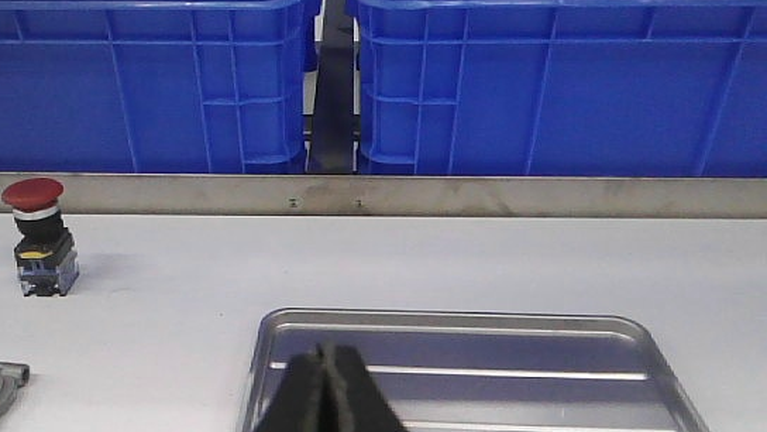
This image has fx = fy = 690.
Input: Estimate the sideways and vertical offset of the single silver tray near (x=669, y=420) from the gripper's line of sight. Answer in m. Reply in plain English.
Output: 0.18 meters right and 0.16 meters down to line up with the single silver tray near (x=669, y=420).
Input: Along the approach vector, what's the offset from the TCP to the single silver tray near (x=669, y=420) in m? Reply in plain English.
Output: 0.21 meters along the approach axis.
